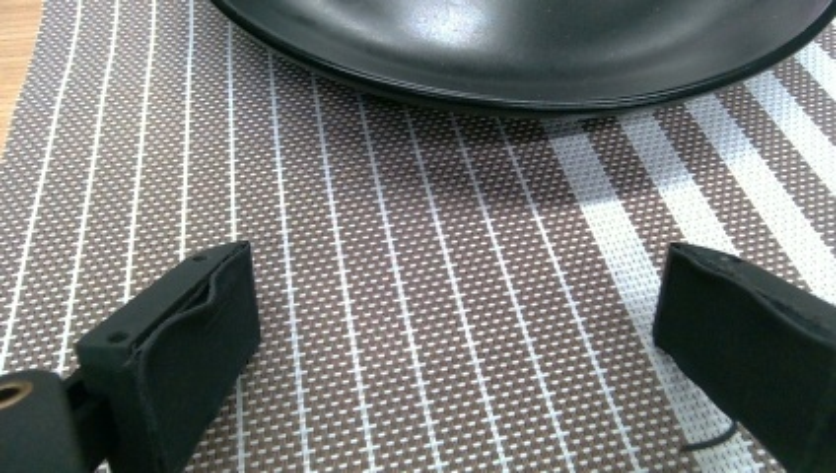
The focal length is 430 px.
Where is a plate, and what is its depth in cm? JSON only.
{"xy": [523, 50], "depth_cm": 13.2}
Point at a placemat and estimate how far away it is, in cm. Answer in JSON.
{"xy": [424, 296], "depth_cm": 10.1}
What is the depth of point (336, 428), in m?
0.088
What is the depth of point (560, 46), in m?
0.132
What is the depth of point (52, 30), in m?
0.145
